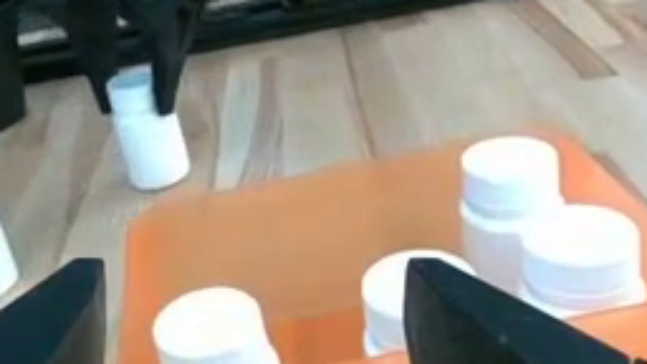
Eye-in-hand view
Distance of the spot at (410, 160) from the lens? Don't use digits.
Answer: fourteen inches
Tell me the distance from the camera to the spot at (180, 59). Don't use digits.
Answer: nineteen inches
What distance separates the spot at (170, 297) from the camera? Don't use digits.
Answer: thirteen inches
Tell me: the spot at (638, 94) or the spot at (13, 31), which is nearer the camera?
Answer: the spot at (638, 94)
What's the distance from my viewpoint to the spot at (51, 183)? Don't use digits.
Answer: twenty-one inches
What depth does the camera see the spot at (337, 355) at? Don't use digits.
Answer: fourteen inches
